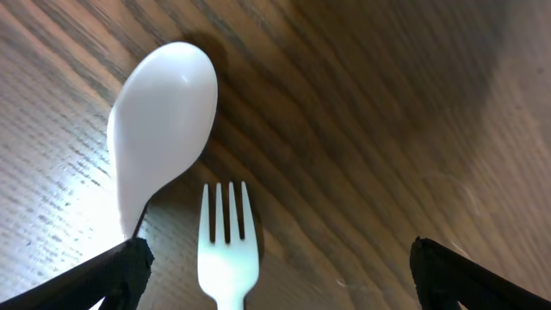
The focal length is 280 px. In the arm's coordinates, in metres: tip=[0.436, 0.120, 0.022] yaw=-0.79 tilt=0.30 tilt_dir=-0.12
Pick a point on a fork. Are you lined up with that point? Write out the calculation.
Fork: pixel (226, 259)
Going straight down, the gripper lands at: (258, 211)
Error right in the image: about -0.015 m
Error up in the image: about -0.019 m
Image right, in the arm's axes = (cos(yaw), sin(yaw)) = (cos(-0.79), sin(-0.79)) = (0.704, -0.710)
Image up, in the arm's axes = (-sin(yaw), cos(yaw)) = (0.710, 0.704)
Move = error right * image right + error up * image up = -0.015 * (0.704, -0.710) + (-0.019) * (0.710, 0.704) = (-0.024, -0.003) m
Target = tip + move = (0.436, 0.120) + (-0.024, -0.003) = (0.412, 0.117) m
Length of the move = sqrt((-0.024)^2 + (-0.003)^2) = 0.024 m
Lined up (within 0.02 m)? 0.024 >= 0.02, so no
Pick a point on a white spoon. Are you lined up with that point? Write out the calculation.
White spoon: pixel (161, 116)
Going straight down, the gripper lands at: (258, 211)
Error right in the image: about -0.036 m
Error up in the image: about 0.044 m
Image right, in the arm's axes = (cos(yaw), sin(yaw)) = (cos(-0.79), sin(-0.79)) = (0.704, -0.710)
Image up, in the arm's axes = (-sin(yaw), cos(yaw)) = (0.710, 0.704)
Move = error right * image right + error up * image up = -0.036 * (0.704, -0.710) + 0.044 * (0.710, 0.704) = (0.006, 0.057) m
Target = tip + move = (0.436, 0.120) + (0.006, 0.057) = (0.442, 0.177) m
Length of the move = sqrt(0.006^2 + 0.057^2) = 0.057 m
Lined up (within 0.02 m)? 0.057 >= 0.02, so no
